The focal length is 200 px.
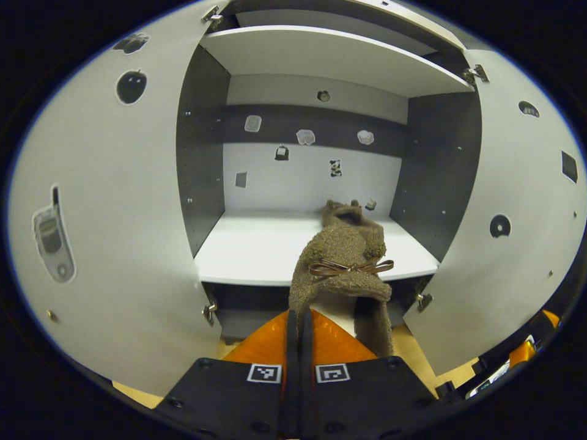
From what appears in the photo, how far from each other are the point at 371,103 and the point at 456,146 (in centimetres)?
25.5

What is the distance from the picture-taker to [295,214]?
20.90 inches

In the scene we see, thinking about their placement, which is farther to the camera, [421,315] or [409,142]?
[409,142]

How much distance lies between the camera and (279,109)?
40.5cm

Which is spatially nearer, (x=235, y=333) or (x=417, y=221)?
(x=235, y=333)

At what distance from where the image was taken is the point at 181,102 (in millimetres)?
196

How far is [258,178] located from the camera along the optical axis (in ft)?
1.601

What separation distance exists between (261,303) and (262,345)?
0.405 metres

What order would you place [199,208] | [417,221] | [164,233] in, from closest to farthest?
1. [164,233]
2. [199,208]
3. [417,221]

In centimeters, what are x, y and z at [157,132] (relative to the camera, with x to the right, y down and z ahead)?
(-14.5, -10.6, 15.0)

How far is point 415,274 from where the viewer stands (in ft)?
1.019

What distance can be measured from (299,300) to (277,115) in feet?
1.488

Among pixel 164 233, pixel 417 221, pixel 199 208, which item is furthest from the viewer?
pixel 417 221

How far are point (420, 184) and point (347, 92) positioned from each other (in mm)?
332

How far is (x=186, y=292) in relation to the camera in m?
0.235

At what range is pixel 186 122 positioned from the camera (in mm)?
230

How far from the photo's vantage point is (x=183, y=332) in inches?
7.87

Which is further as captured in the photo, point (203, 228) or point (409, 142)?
point (409, 142)

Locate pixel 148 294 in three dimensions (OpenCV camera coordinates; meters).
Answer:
(-0.151, 0.087, 0.148)

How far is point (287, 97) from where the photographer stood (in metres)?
0.391

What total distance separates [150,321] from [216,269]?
162 mm

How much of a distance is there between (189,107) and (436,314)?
64.5 centimetres

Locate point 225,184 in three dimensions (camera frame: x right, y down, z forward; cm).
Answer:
(-17.9, -10.7, 48.8)
